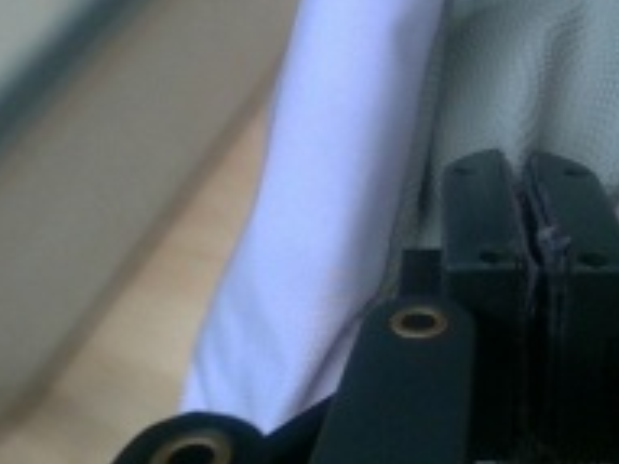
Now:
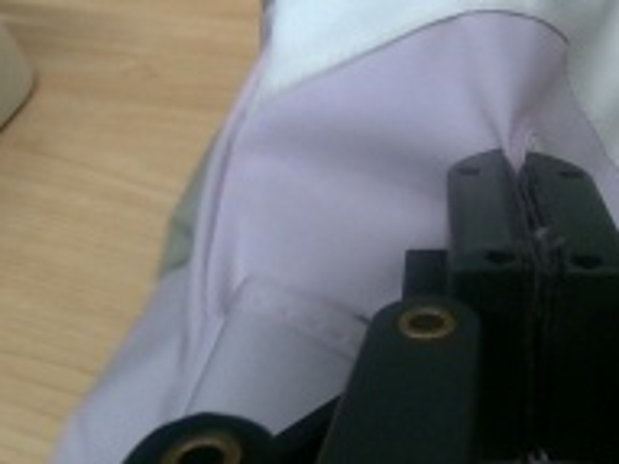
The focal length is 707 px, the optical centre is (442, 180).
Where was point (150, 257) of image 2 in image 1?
hidden
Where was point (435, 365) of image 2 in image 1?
on the gripper
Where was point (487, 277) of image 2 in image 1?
on the gripper
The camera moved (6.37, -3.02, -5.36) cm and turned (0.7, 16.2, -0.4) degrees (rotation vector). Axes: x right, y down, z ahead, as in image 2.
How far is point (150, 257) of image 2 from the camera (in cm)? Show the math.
Match in image 1: hidden, so can't triangulate
Depth by eye ≈ 29.8 cm
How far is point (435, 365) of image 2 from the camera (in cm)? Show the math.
Match in image 1: it moves with the camera, so can't triangulate
Depth by eye ≈ 6.4 cm
